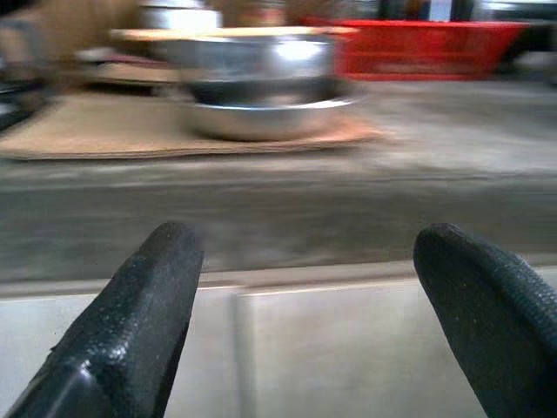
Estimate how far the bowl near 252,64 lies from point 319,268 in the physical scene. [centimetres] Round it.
Around 16 centimetres, point to point.

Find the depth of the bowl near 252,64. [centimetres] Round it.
I'd estimate 25 centimetres.

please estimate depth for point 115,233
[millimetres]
239 millimetres, roughly.

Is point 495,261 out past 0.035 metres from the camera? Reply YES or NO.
YES.

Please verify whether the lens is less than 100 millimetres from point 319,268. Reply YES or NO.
NO.

